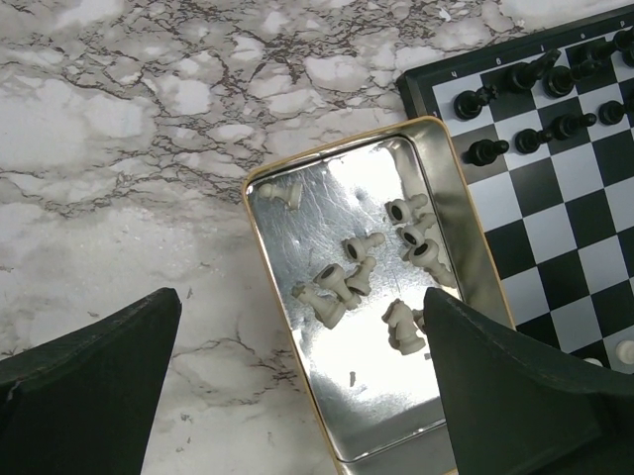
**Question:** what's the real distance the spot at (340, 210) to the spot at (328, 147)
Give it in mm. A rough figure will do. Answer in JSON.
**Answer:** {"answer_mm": 56}

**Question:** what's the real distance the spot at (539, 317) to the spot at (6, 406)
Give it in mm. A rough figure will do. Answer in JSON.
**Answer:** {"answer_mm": 285}

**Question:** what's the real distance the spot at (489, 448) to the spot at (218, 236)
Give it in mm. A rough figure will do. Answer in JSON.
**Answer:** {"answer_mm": 198}

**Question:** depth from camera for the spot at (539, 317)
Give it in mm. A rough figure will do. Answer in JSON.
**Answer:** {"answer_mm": 274}

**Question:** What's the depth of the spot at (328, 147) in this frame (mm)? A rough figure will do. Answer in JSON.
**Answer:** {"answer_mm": 219}

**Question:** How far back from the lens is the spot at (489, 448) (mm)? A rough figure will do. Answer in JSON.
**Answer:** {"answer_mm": 92}

